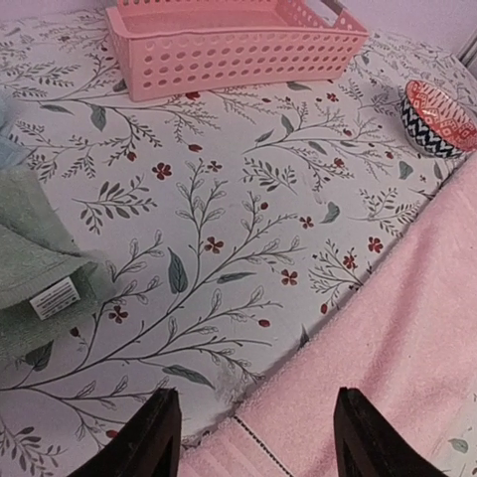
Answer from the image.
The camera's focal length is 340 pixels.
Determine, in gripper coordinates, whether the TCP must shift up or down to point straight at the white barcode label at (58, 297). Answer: down
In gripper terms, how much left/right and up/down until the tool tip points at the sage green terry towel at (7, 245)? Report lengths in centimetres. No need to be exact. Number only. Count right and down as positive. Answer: [-16, +0]
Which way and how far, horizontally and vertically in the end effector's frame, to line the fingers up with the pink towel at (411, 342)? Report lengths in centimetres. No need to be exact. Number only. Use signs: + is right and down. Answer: [+13, +10]
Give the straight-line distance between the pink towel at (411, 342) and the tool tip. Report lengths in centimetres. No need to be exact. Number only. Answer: 21
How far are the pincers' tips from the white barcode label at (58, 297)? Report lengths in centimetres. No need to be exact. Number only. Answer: 15
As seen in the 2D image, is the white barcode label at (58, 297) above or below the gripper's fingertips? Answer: Above.
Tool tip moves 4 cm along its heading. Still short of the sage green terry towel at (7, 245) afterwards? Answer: Yes.
